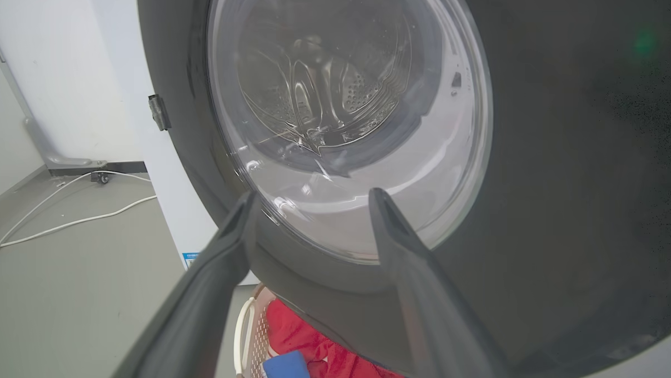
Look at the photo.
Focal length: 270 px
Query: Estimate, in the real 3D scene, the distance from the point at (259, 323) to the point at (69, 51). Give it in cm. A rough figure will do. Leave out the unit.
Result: 101
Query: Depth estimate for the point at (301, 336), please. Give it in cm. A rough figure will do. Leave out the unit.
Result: 47
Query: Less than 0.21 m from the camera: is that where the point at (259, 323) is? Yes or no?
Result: no
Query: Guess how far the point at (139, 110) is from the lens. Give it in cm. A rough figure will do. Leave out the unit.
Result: 37
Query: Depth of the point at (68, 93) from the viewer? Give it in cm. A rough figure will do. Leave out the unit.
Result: 85
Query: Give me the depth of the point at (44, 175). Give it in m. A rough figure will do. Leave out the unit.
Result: 0.96
